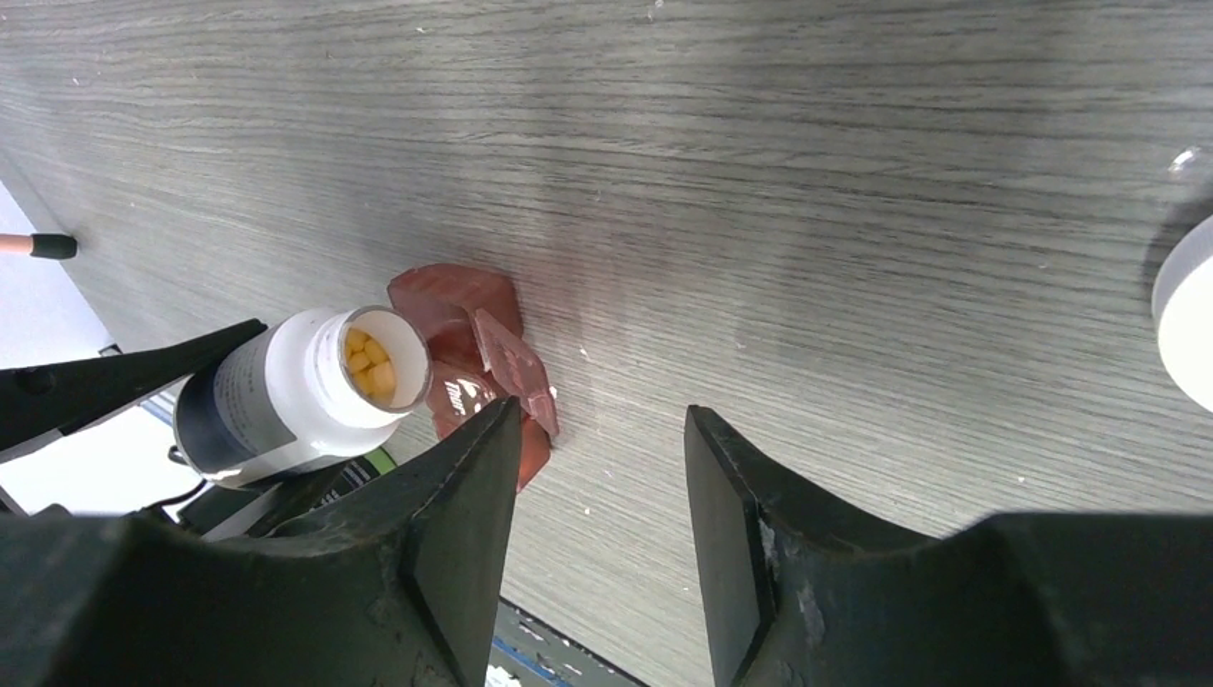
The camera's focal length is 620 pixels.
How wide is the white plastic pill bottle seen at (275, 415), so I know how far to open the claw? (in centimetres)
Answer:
4.6 centimetres
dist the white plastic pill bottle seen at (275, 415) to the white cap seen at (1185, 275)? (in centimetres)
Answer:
20.9 centimetres
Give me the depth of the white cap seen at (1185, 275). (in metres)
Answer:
0.092 metres
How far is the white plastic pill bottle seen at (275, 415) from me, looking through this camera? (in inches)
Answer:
7.2 inches
